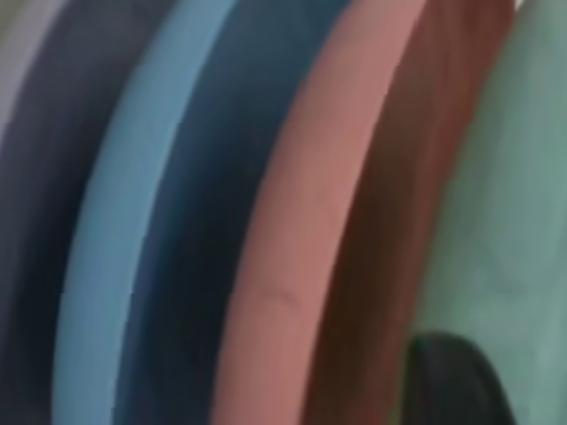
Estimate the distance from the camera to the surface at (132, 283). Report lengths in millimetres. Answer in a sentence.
From the lens, the surface at (132, 283) is about 216 millimeters away.
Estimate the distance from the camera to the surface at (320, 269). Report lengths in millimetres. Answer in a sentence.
From the lens, the surface at (320, 269) is about 194 millimeters away.
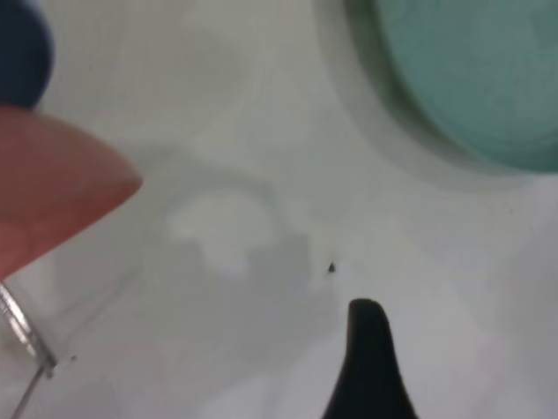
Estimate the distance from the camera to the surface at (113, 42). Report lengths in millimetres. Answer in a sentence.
From the lens, the surface at (113, 42) is about 231 millimeters away.
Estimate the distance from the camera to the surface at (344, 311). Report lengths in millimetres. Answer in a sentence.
From the lens, the surface at (344, 311) is about 269 millimeters away.
